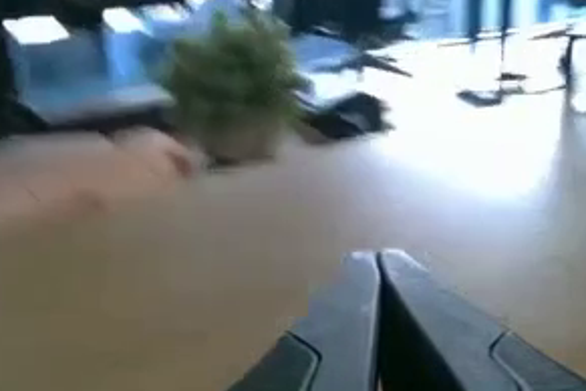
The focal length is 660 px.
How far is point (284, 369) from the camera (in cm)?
6.6
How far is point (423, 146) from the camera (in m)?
0.287
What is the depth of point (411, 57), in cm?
378.4
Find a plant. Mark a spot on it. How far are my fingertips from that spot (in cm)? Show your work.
Where the fingertips would meet: pixel (383, 275), depth ≈ 10.9 cm
Plant: pixel (228, 83), depth ≈ 60.0 cm
Forward = object depth - fingertip depth = 60.0 - 10.9 = 49.1 cm
Right of the fingertips ≈ -9.5 cm
Down from the fingertips ≈ -9.2 cm
Distance = √(forward² + right² + down²) = √(49.1² + (-9.5)² + (-9.2)²) = 50.8 cm
